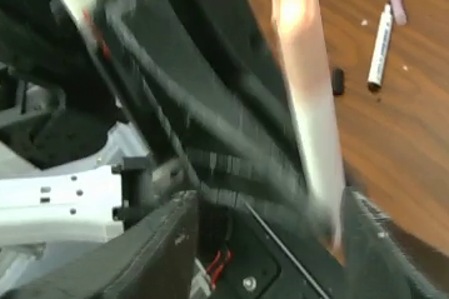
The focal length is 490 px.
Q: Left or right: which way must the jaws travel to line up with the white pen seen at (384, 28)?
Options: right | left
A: right
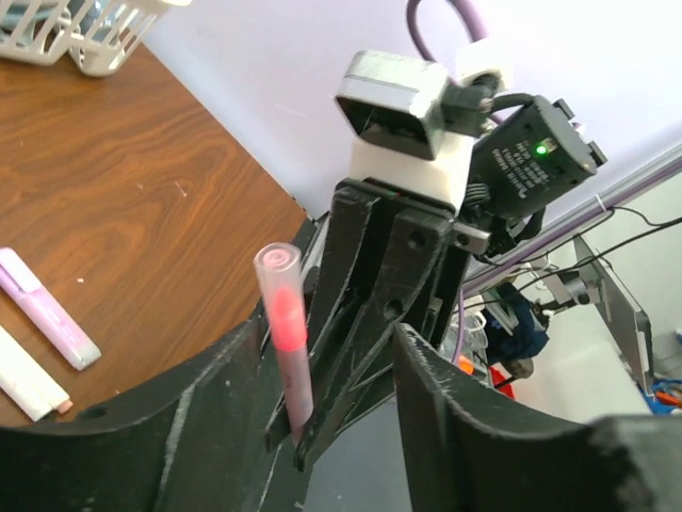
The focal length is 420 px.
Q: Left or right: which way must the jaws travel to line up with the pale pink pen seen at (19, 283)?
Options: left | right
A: left
